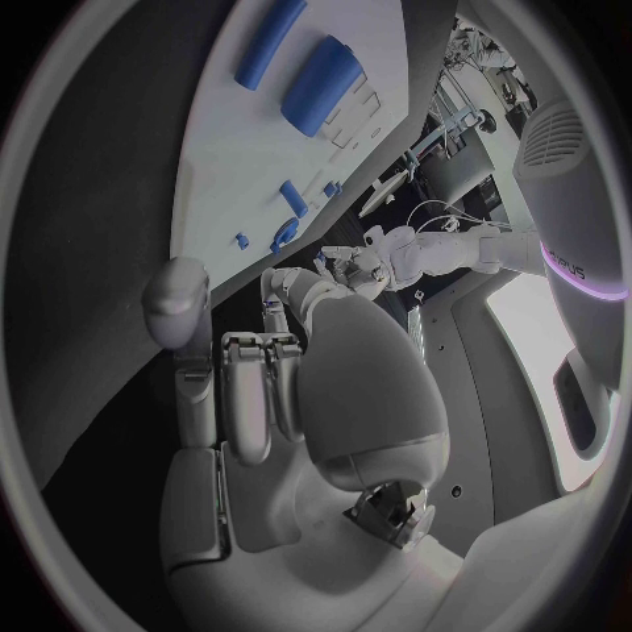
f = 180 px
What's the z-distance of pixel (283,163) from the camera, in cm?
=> Relative to the camera, pixel (283,163) sits at a depth of 15.0 centimeters.
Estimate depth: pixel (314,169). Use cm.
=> Pixel (314,169) lies at roughly 21.2 centimeters from the camera.
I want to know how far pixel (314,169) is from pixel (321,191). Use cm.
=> distance from pixel (314,169) to pixel (321,191) is roughly 10.3 centimeters
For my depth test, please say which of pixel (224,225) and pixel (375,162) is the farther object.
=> Given pixel (224,225) and pixel (375,162), the farther one from the lens is pixel (375,162).
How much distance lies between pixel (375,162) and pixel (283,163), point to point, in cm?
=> The vector from pixel (375,162) to pixel (283,163) has a length of 42.3 centimeters.
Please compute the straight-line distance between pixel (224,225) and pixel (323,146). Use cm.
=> Pixel (224,225) and pixel (323,146) sit about 14.0 centimeters from each other.
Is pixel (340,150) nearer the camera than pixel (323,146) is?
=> nope
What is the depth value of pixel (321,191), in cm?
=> The camera sees pixel (321,191) at a depth of 30.9 centimeters.
